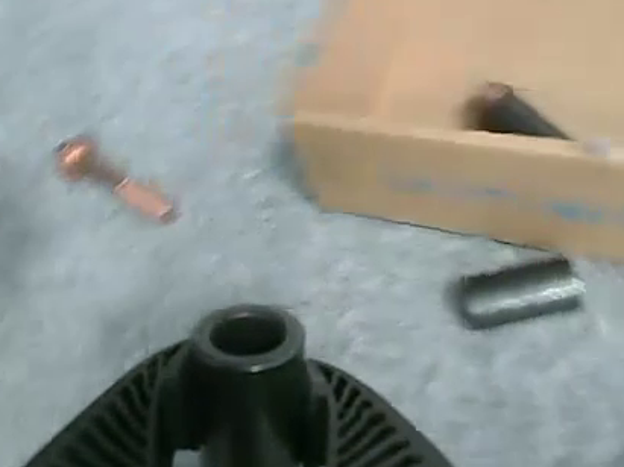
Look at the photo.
Q: Length of the black cylindrical metal sleeve at [529, 290]? Give it in centimetres.
A: 3.8 centimeters
Q: Give me the width of the black cylindrical metal sleeve at [529, 290], please. Give it in centimetres.
A: 1.7 centimeters
